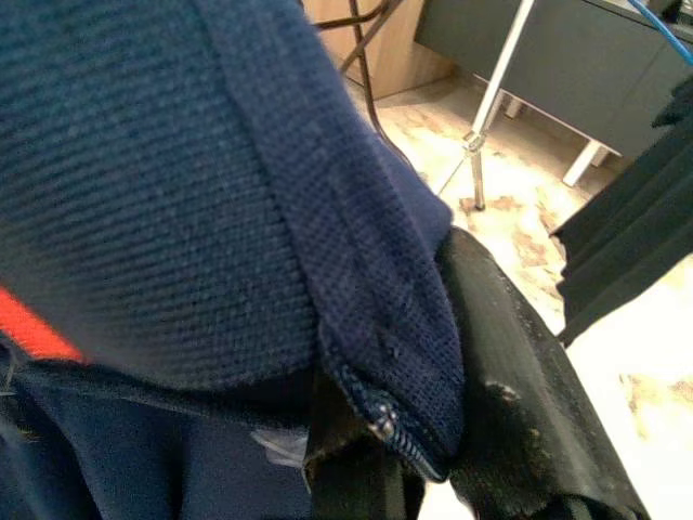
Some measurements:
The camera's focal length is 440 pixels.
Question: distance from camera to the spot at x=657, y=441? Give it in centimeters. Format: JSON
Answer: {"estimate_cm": 86.3}

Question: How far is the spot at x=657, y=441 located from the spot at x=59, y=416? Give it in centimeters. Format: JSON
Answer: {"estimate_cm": 107.3}

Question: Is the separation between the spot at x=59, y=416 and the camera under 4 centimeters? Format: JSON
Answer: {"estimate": false}

